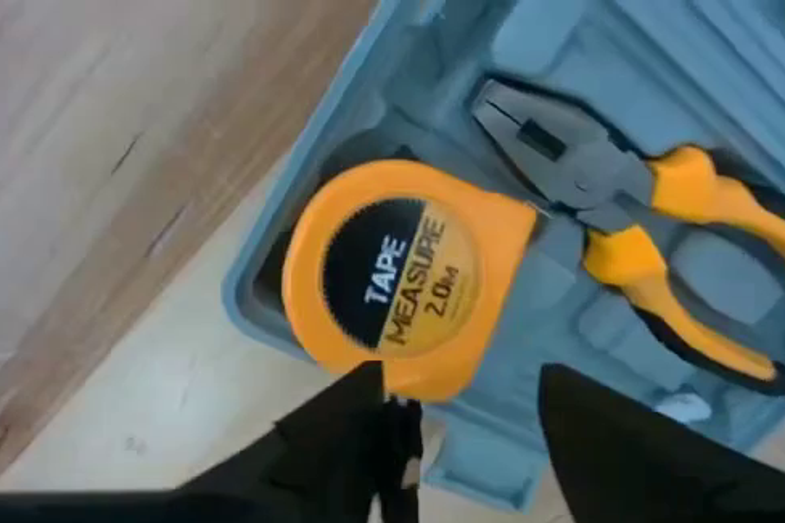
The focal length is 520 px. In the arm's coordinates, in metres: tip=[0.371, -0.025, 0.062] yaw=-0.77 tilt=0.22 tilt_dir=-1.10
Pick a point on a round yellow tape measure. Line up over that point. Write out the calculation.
Round yellow tape measure: at (393, 277)
Where the gripper would land: (441, 324)
Error right in the image ≈ -0.012 m
Error up in the image ≈ 0.012 m
Image right, in the arm's axes = (cos(yaw), sin(yaw)) = (cos(-0.77), sin(-0.77)) = (0.718, -0.696)
Image up, in the arm's axes = (-sin(yaw), cos(yaw)) = (0.696, 0.718)
Move = error right × image right + error up × image up = -0.012 × (0.718, -0.696) + 0.012 × (0.696, 0.718) = (0.000, 0.017) m
Target = tip + move = (0.371, -0.025) + (0.000, 0.017) = (0.371, -0.008) m
Length of the move = √(0.000² + 0.017²) = 0.017 m
Lined up before the move (within 0.02 m)? 0.017 < 0.02, so yes
